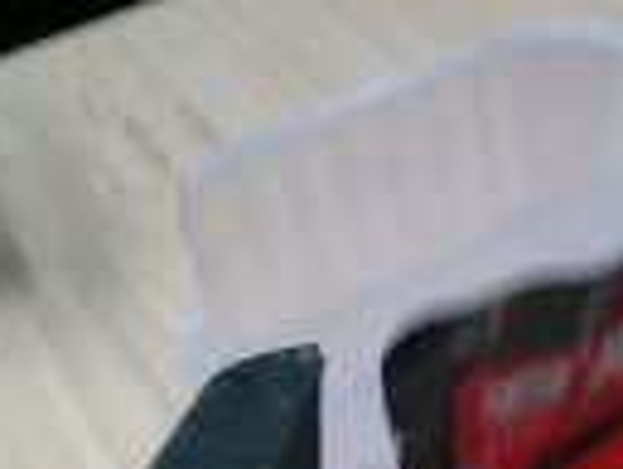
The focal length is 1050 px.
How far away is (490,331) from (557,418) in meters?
0.033

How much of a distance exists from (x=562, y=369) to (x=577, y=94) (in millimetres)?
154

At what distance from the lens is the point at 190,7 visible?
58.3cm

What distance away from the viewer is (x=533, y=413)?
0.160m

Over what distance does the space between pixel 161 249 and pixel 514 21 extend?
8.07 inches

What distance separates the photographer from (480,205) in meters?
0.312

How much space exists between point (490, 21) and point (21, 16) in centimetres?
60.4

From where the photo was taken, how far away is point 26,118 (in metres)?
0.520

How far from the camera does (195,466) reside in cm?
7.6

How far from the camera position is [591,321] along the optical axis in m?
0.150

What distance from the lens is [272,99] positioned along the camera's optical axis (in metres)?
0.486

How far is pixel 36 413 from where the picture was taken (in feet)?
1.164

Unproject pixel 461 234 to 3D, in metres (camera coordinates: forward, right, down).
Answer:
(0.314, 0.045, 0.000)

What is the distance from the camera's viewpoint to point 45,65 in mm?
564

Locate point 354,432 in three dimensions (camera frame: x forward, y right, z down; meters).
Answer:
(0.297, 0.013, 0.057)

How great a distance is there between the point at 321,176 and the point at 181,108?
22.2 cm

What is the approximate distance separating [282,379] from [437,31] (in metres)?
0.437

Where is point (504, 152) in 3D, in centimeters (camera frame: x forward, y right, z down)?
(30.7, 5.7, -2.4)
